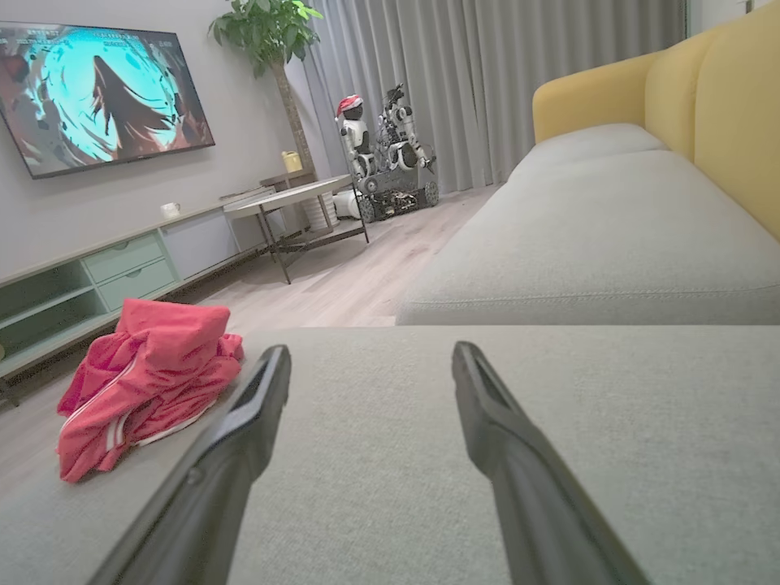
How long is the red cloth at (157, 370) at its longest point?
about 211 mm

